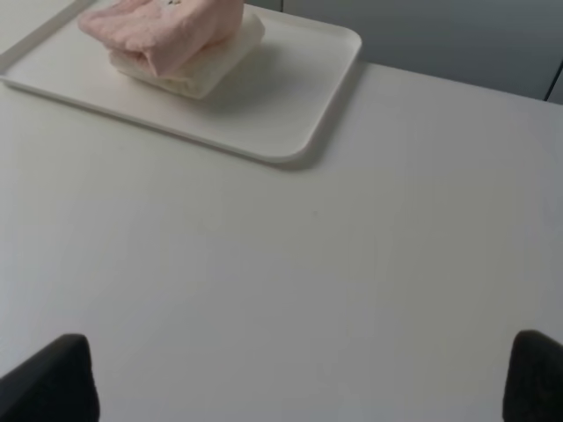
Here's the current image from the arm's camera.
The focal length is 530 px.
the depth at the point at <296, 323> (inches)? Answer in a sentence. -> From where the picture was taken, the point at <296, 323> is about 16.2 inches away.
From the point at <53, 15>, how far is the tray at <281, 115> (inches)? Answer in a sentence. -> The point at <53, 15> and the tray at <281, 115> sit about 13.1 inches from each other.
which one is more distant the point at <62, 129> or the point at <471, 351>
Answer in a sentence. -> Between the point at <62, 129> and the point at <471, 351>, the greater distance from the camera belongs to the point at <62, 129>.
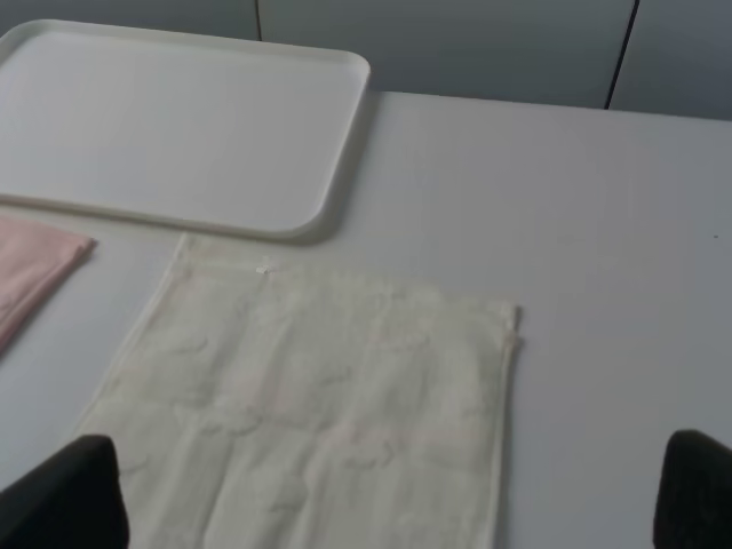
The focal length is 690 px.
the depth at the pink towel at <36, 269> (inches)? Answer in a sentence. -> From where the picture was taken, the pink towel at <36, 269> is about 19.6 inches away.
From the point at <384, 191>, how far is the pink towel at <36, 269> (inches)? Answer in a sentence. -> The point at <384, 191> and the pink towel at <36, 269> sit about 10.4 inches from each other.
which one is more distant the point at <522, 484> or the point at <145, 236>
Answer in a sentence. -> Between the point at <522, 484> and the point at <145, 236>, the greater distance from the camera belongs to the point at <145, 236>.
